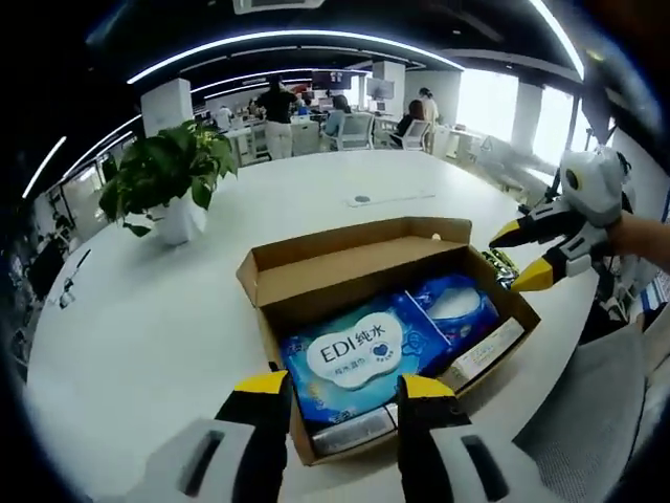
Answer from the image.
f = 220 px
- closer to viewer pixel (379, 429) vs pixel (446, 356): Pixel (379, 429)
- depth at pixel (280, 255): 345 mm
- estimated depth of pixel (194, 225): 444 mm
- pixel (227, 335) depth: 274 mm
